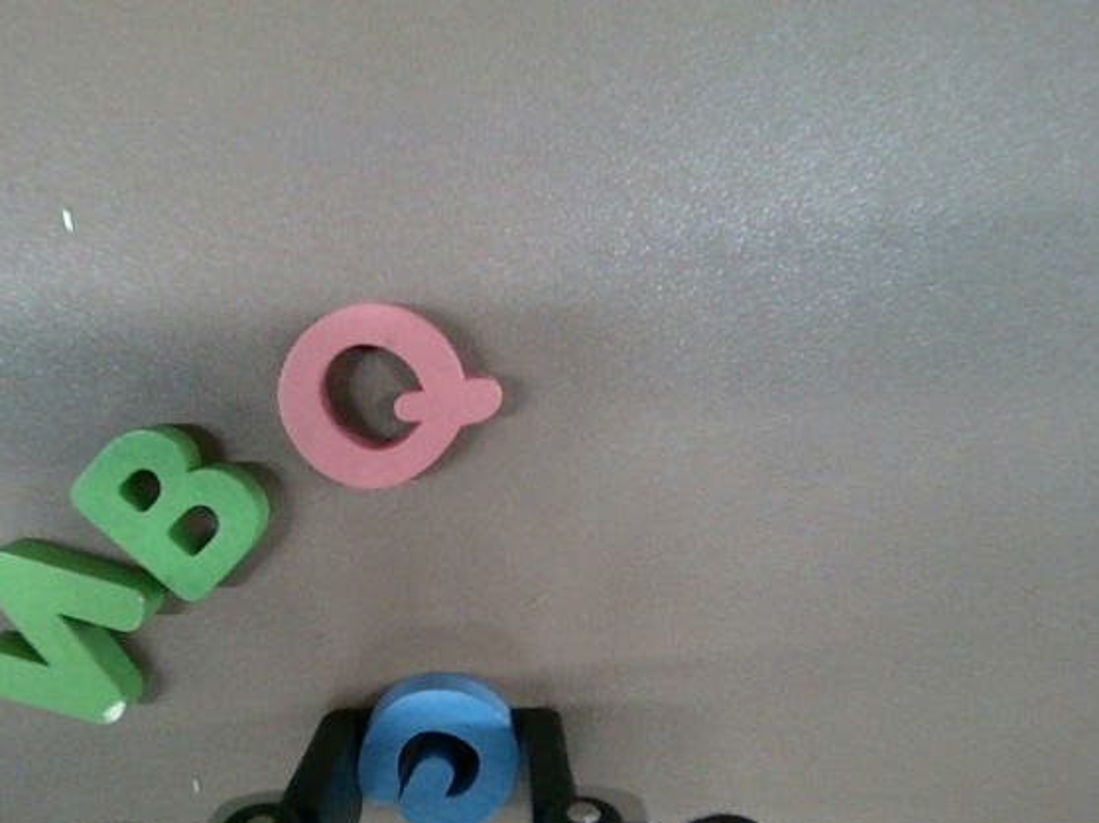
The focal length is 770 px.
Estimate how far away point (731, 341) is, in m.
0.140
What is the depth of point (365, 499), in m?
0.146
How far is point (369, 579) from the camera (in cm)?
15.0
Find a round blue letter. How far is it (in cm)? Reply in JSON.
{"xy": [434, 753], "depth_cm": 14.8}
